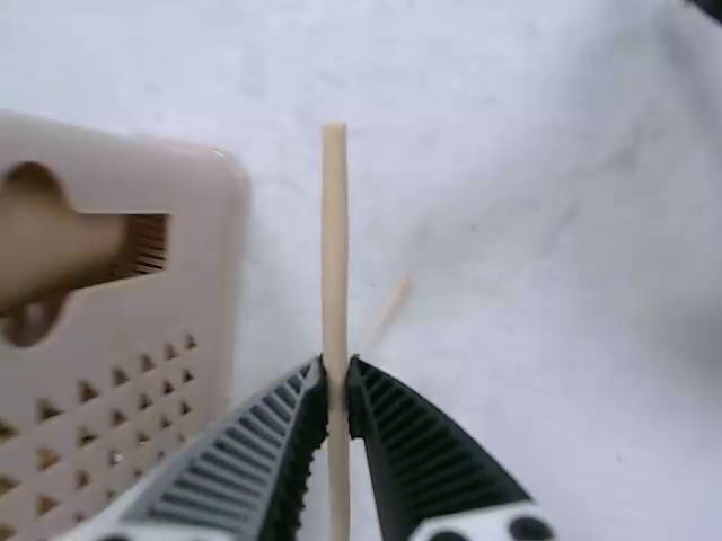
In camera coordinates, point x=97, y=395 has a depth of 0.172 m.
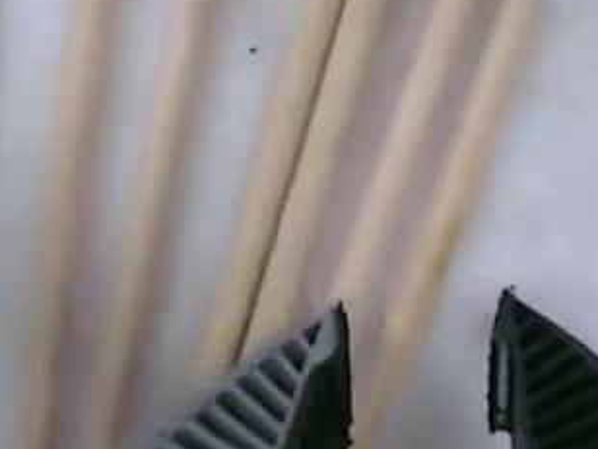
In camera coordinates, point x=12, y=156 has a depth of 0.147 m.
